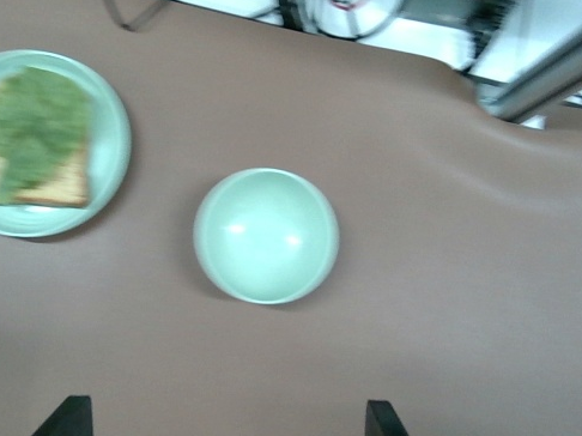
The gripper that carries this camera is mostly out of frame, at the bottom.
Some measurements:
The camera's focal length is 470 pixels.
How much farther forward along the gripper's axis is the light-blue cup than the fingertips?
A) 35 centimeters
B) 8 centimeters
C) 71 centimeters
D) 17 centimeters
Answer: A
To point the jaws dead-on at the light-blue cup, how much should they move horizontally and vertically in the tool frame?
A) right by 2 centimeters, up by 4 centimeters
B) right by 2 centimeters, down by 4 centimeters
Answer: A
